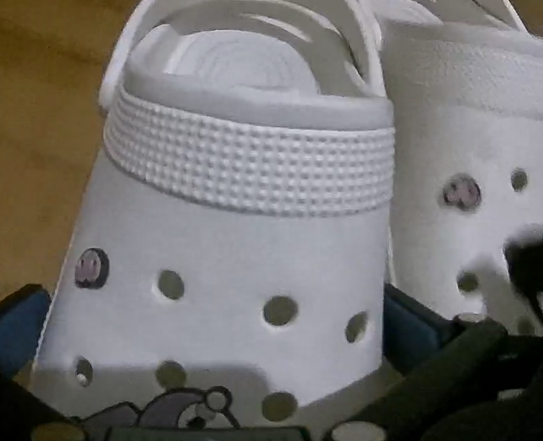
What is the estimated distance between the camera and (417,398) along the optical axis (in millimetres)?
76

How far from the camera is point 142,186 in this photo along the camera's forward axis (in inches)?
3.77

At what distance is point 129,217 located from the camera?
0.10 meters

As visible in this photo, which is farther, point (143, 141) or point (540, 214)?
point (540, 214)

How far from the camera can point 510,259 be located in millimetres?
153

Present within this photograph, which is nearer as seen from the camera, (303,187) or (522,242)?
(303,187)

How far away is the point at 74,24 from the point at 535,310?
0.27 metres

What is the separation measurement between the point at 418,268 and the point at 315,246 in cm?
6.9

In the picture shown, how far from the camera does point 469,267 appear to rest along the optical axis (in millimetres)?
154

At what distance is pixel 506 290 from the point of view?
5.98 inches

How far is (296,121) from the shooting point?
0.314 ft

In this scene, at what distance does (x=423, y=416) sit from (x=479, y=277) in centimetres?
9.3

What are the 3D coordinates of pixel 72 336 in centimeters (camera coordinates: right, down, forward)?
(-4.2, 2.6, 10.4)

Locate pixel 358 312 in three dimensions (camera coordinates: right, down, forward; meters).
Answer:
(0.020, 0.020, 0.112)

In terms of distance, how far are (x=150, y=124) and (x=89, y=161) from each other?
0.14 metres

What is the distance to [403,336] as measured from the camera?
11.9 centimetres

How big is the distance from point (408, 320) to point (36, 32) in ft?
0.84

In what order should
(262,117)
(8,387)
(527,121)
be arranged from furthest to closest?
1. (527,121)
2. (262,117)
3. (8,387)

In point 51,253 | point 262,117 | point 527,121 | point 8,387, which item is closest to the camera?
point 8,387

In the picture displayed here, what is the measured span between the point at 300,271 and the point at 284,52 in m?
0.09

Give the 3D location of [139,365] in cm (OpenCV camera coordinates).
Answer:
(-2.6, 3.0, 9.8)

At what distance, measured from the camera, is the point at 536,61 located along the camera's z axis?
0.14 metres

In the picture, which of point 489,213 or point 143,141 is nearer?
point 143,141
